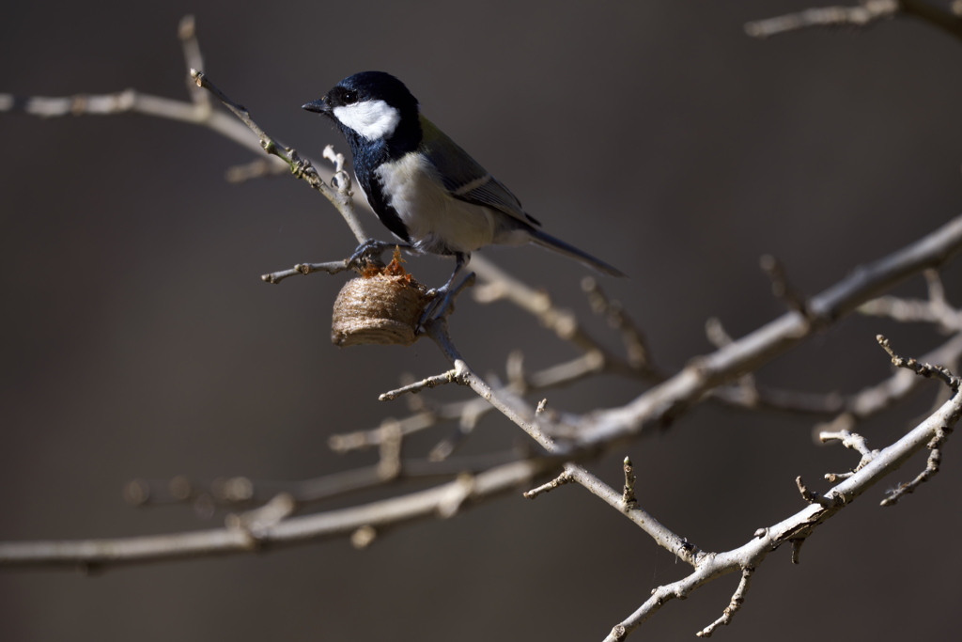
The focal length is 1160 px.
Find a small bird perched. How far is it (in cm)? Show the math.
Position in the image: (427, 178)
Opposite edges: (326, 94), (620, 274)
Size in the image = √((620 − 326)² + (274 − 94)²) = 345 px
Physical size ≈ 12.2 cm
Depth = focal length × physical size / size in the image = 1160 × 12.2 / 345 = 41.0 cm
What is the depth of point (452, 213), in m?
0.418
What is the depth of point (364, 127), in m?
0.406
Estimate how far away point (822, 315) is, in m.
0.409
